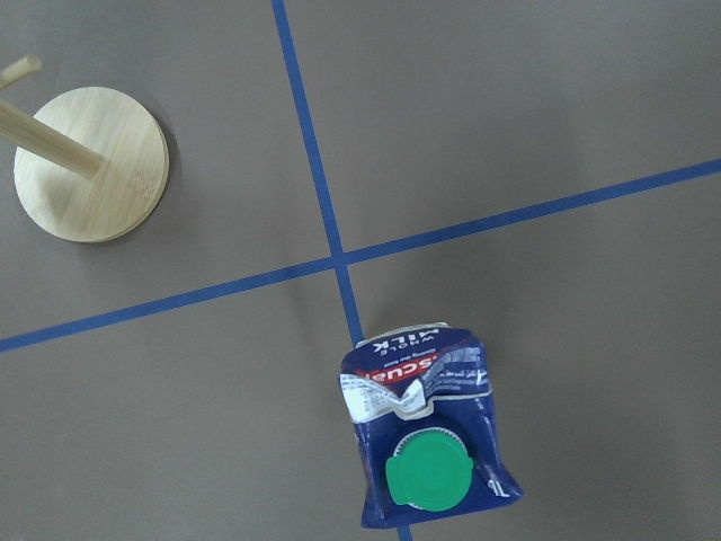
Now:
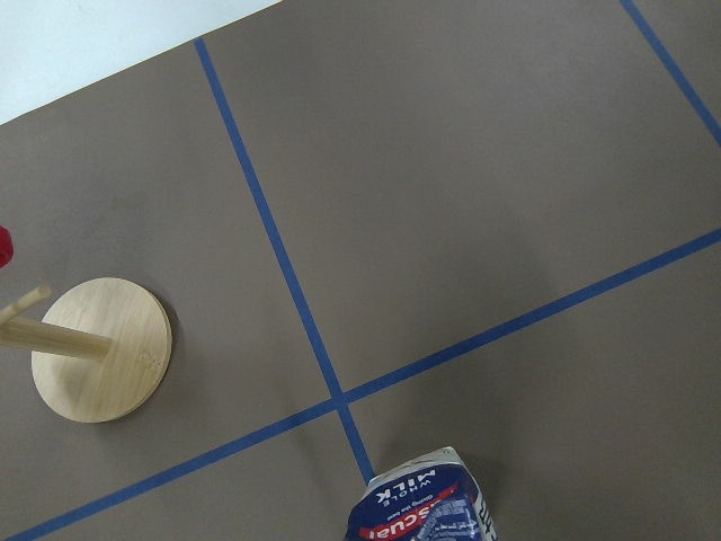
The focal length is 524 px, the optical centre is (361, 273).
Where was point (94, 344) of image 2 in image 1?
[83, 156]
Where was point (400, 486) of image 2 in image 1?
[399, 339]
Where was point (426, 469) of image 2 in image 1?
[428, 328]
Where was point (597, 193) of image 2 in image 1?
[656, 84]
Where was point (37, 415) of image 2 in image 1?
[17, 225]
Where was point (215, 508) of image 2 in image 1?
[196, 346]
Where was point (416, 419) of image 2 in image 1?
[415, 291]
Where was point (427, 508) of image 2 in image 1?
[429, 360]
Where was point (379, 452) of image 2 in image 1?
[371, 318]
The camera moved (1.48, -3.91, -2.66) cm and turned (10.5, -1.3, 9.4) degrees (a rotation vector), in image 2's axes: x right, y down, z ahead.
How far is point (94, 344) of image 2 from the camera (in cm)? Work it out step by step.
In image 1: (83, 156)
Lens distortion: small
With the camera's turn undone = (83, 156) rotated by (-10.5, 1.3, -9.4) degrees = (95, 299)
Parallax in y = 299 − 344 = -45 px
Pixels from centre = 299 − 273 = 26 px
Depth = (focal length × move down − pixels from centre × move ahead) / parallax = (524 × (-3.91) − 26 × (-2.66)) / (-45) = (-2048.84 − (-69.16)) / (-45) = -1979.68 / (-45) = 44.0 cm
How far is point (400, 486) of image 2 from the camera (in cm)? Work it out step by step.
In image 1: (399, 339)
Lens distortion: small
With the camera's turn undone = (399, 339) rotated by (-10.5, 1.3, -9.4) degrees = (432, 431)
Parallax in y = 431 − 486 = -55 px
Pixels from centre = 431 − 273 = 158 px
Depth = (focal length × move down − pixels from centre × move ahead) / parallax = (524 × (-3.91) − 158 × (-2.66)) / (-55) = (-2048.84 − (-420.28)) / (-55) = -1628.56 / (-55) = 29.6 cm
